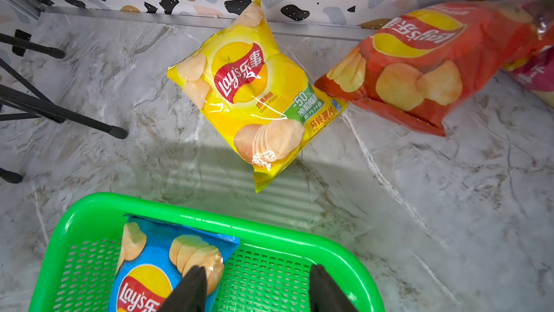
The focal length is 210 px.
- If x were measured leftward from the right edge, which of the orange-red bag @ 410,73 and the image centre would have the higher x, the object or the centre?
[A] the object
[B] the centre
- B
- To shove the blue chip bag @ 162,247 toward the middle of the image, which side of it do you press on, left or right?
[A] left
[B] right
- A
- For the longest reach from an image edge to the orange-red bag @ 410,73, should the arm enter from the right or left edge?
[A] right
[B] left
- B
